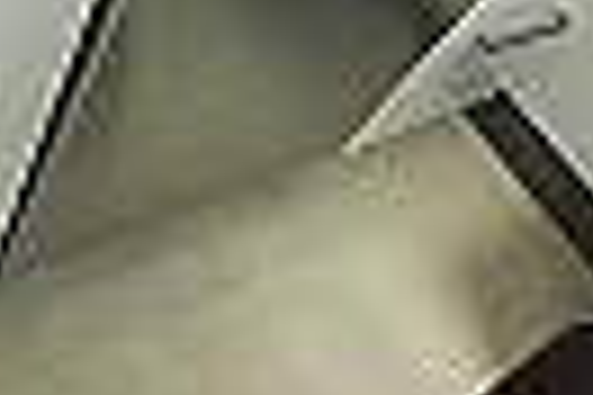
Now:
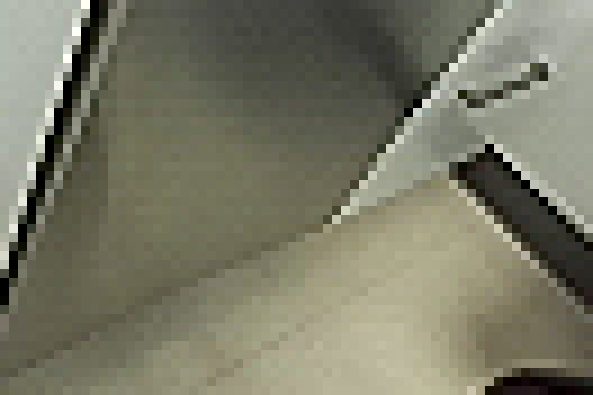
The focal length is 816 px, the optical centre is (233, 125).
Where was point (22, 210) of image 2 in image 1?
[48, 113]
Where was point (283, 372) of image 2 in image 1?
[280, 287]
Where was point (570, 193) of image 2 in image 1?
[574, 141]
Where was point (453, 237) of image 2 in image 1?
[457, 176]
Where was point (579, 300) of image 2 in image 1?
[572, 245]
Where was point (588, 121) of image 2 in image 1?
out of view
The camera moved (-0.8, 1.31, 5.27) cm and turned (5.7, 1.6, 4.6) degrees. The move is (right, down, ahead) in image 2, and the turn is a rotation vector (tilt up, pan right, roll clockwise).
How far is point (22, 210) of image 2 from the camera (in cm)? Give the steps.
Same point in image 1: (48, 113)
Lens distortion: small
Corrected for the turn = (48, 113) rotated by (-5.7, -1.6, -4.6) degrees = (26, 210)
Parallax in x = 26 − 22 = 4 px, too small to triangulate
Depth ≈ 71.8 cm
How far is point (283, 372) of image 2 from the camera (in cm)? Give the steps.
Same point in image 1: (280, 287)
Lens distortion: small
Corrected for the turn = (280, 287) rotated by (-5.7, -1.6, -4.6) degrees = (275, 369)
Parallax in x = 275 − 283 = -8 px, too small to triangulate
Depth ≈ 118.5 cm
